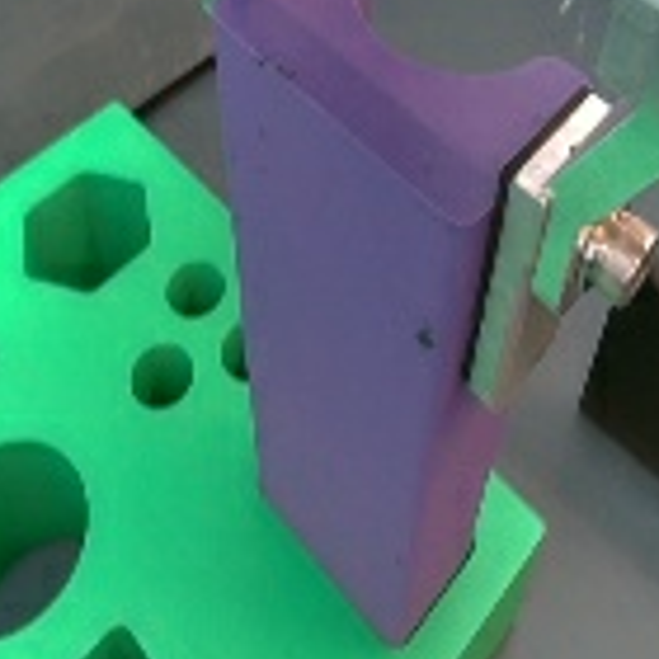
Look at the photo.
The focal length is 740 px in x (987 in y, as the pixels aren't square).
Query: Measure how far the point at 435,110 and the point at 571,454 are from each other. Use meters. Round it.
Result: Somewhere around 0.20 meters.
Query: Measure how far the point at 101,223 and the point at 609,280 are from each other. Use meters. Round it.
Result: Somewhere around 0.27 meters.
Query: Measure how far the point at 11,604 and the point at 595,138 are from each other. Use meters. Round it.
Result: Somewhere around 0.24 meters.
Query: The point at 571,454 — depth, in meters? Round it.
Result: The camera is 0.29 meters from the point at 571,454.
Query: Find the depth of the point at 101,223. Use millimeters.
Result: Looks like 330 millimeters.
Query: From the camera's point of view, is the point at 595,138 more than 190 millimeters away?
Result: no
